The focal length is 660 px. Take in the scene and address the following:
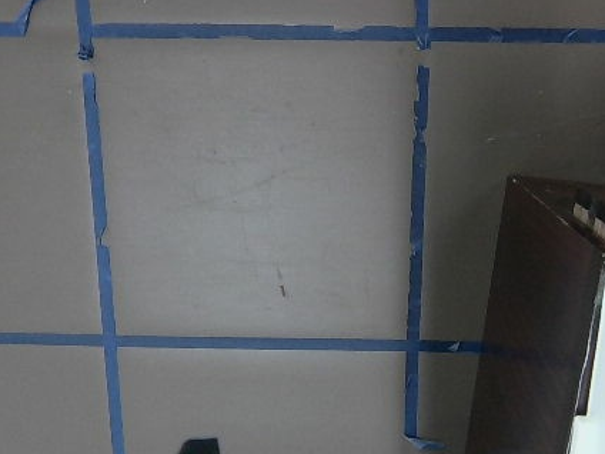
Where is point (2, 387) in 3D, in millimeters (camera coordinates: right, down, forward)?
(-241, 129, 560)

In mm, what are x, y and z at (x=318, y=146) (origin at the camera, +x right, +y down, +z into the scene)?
(12, -59, 483)

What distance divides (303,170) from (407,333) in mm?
151

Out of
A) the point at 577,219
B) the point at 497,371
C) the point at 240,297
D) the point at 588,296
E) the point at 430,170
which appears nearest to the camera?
the point at 588,296

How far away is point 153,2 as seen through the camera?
470 mm

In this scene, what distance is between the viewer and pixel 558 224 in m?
0.337

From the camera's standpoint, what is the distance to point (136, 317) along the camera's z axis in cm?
53.3

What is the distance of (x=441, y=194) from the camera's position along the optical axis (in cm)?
48.3

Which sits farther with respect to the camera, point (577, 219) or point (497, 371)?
point (497, 371)

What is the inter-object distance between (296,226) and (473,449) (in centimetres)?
21.9

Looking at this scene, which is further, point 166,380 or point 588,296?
point 166,380

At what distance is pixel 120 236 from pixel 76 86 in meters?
0.114

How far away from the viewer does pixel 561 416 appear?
0.304 meters

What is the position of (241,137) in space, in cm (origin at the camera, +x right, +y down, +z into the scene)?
(-4.4, -6.5, 48.8)

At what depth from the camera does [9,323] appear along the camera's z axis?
545mm

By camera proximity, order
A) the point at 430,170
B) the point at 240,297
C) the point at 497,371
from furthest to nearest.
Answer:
the point at 240,297 → the point at 430,170 → the point at 497,371

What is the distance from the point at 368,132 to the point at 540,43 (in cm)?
13.5

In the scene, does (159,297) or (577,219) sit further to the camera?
(159,297)

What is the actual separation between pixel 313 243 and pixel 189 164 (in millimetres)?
108

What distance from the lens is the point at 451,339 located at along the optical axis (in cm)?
51.0

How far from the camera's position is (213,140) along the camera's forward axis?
1.609 feet

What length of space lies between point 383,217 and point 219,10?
0.188 m

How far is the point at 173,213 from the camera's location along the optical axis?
1.666ft
